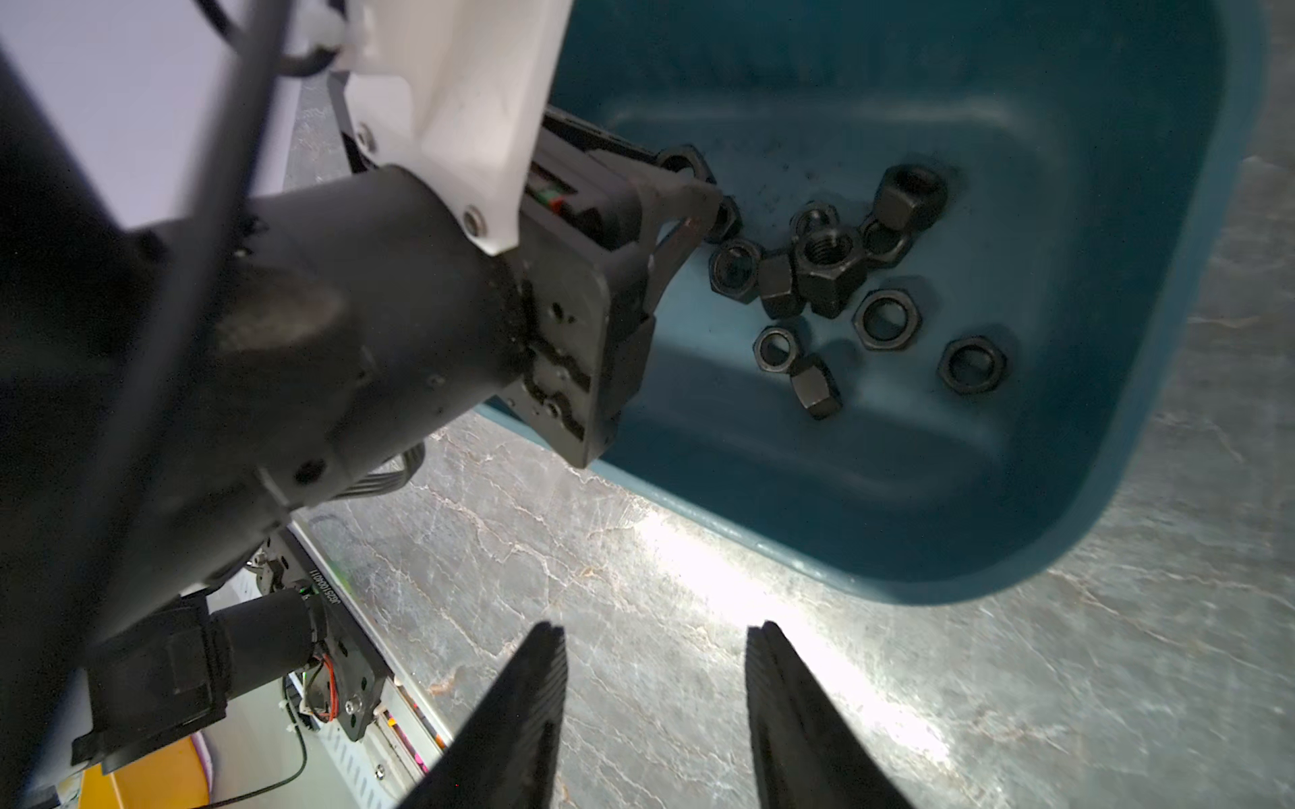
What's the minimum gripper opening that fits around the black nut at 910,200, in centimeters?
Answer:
2.4 centimeters.
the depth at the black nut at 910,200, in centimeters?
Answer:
15.2 centimeters.
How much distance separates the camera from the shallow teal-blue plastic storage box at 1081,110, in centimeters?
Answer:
13.0 centimeters.
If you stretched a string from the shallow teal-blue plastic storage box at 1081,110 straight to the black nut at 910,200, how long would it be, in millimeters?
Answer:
46 millimeters.
